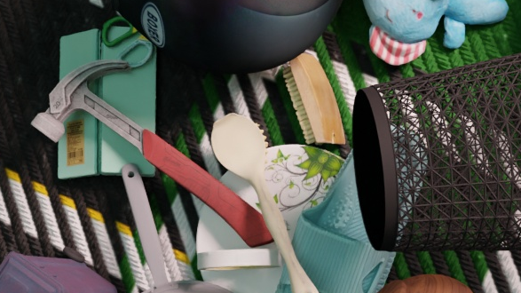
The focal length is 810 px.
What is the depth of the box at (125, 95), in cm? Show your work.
Opposite edges: (112, 25), (112, 175)
Real size parallel to the image plane ≈ 18.6 cm
Size in the image = 175 − 25 = 150 px
Depth = focal length × real size / size in the image = 810 × 18.6 / 150 = 100.4 cm
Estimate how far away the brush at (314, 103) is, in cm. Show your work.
Opposite edges: (301, 53), (332, 145)
Real size parallel to the image plane ≈ 11.6 cm
Size in the image = √((332 − 301)² + (145 − 53)²) = 97 px
Depth = focal length × real size / size in the image = 810 × 11.6 / 97 = 96.9 cm
